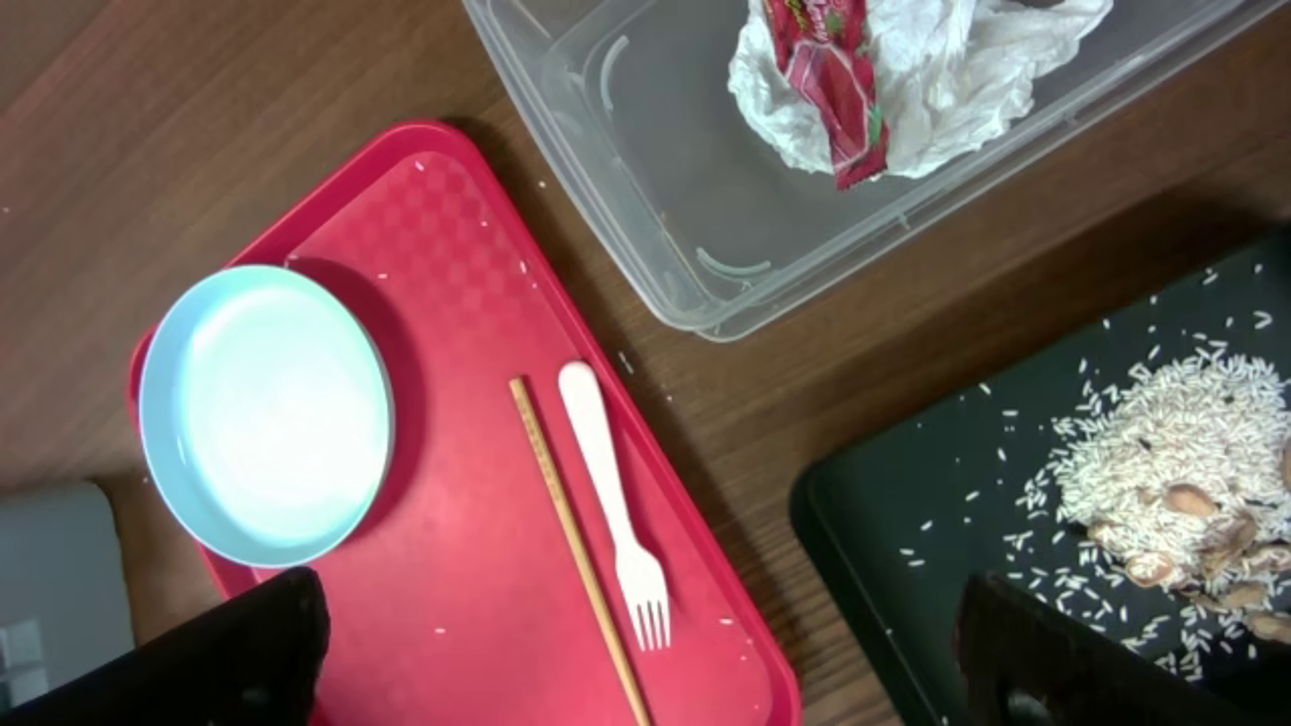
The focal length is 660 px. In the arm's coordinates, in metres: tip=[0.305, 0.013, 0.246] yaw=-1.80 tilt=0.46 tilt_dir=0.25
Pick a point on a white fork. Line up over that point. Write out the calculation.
White fork: at (642, 585)
Going straight down, the gripper lands at: (751, 416)
Gap right in the image ≈ -0.057 m
Gap up in the image ≈ -0.094 m
Image right, in the arm's axes = (cos(yaw), sin(yaw)) = (cos(-1.80), sin(-1.80)) = (-0.227, -0.974)
Image up, in the arm's axes = (-sin(yaw), cos(yaw)) = (0.974, -0.227)
Move = gap right × image right + gap up × image up = -0.057 × (-0.227, -0.974) + (-0.094) × (0.974, -0.227) = (-0.079, 0.077) m
Goal = tip + move = (0.305, 0.013) + (-0.079, 0.077) = (0.226, 0.090) m
Distance to move = √((-0.079)² + 0.077²) = 0.110 m
Already lined up (within 0.02 m)? 0.110 ≥ 0.02, so no
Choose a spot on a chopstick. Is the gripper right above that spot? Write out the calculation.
Chopstick: at (517, 382)
Going straight down, the gripper lands at: (751, 416)
Gap right in the image ≈ -0.131 m
Gap up in the image ≈ 0.016 m
Image right, in the arm's axes = (cos(yaw), sin(yaw)) = (cos(-1.80), sin(-1.80)) = (-0.227, -0.974)
Image up, in the arm's axes = (-sin(yaw), cos(yaw)) = (0.974, -0.227)
Move = gap right × image right + gap up × image up = -0.131 × (-0.227, -0.974) + 0.016 × (0.974, -0.227) = (0.045, 0.124) m
Goal = tip + move = (0.305, 0.013) + (0.045, 0.124) = (0.350, 0.137) m
Distance to move = √(0.045² + 0.124²) = 0.132 m
Lined up (within 0.02 m)? 0.132 ≥ 0.02, so no
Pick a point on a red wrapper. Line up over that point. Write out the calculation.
Red wrapper: at (828, 39)
Going straight down, the gripper lands at: (751, 416)
Gap right in the image ≈ 0.035 m
Gap up in the image ≈ 0.177 m
Image right, in the arm's axes = (cos(yaw), sin(yaw)) = (cos(-1.80), sin(-1.80)) = (-0.227, -0.974)
Image up, in the arm's axes = (-sin(yaw), cos(yaw)) = (0.974, -0.227)
Move = gap right × image right + gap up × image up = 0.035 × (-0.227, -0.974) + 0.177 × (0.974, -0.227) = (0.164, -0.074) m
Goal = tip + move = (0.305, 0.013) + (0.164, -0.074) = (0.469, -0.061) m
Distance to move = √(0.164² + (-0.074)²) = 0.180 m
Already lined up (within 0.02 m)? 0.180 ≥ 0.02, so no
